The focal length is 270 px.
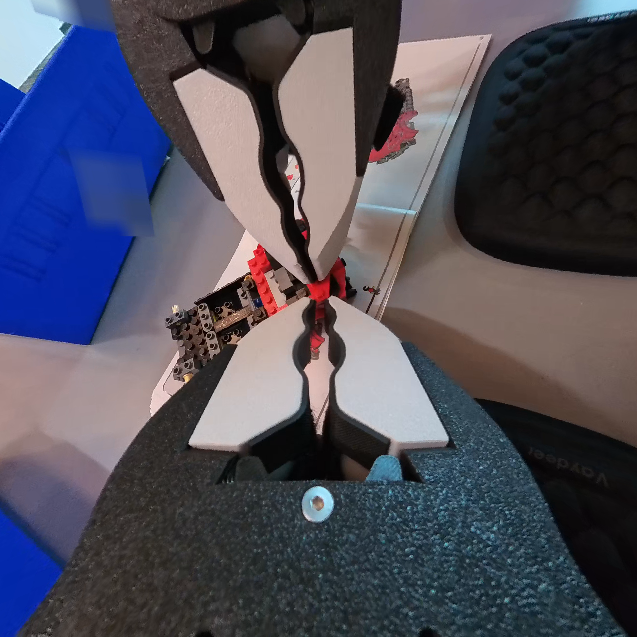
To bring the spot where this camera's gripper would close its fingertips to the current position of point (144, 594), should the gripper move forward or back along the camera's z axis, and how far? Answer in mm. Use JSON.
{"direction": "back", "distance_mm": 104}

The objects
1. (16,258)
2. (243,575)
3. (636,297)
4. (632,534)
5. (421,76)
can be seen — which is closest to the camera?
(243,575)

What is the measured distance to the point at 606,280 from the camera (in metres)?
0.136

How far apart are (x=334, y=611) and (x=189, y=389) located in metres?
0.061

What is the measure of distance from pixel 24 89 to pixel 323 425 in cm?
507.9

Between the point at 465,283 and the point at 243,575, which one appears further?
the point at 465,283

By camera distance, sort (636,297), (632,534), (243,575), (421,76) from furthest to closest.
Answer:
1. (421,76)
2. (636,297)
3. (632,534)
4. (243,575)

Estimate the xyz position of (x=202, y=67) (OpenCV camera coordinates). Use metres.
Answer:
(-0.039, -0.086, 0.091)

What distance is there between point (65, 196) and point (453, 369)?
297 millimetres

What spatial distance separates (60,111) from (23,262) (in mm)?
115

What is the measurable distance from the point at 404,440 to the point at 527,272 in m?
0.139

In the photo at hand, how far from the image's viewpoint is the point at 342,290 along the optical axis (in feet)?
0.501

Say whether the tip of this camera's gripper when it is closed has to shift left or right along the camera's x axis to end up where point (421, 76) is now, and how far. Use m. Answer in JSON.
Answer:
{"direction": "right", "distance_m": 0.087}

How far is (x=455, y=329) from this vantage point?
0.491 ft

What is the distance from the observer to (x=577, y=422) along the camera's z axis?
120 mm

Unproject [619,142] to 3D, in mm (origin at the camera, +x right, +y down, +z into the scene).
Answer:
(157, -92, 140)

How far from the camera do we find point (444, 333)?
0.151m

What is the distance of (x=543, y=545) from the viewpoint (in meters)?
0.047

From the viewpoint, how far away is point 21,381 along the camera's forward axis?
241 mm

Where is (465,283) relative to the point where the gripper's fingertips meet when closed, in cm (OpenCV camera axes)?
(8.7, -1.2, 1.3)

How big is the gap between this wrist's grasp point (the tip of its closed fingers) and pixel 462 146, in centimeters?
16.0

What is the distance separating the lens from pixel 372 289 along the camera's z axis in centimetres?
17.2

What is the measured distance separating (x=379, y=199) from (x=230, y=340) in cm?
14.8

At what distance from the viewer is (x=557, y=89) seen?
161 mm

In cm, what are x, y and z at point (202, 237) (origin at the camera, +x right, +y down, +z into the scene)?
(-10.4, -7.2, 23.9)

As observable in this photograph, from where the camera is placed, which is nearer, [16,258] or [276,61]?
[276,61]
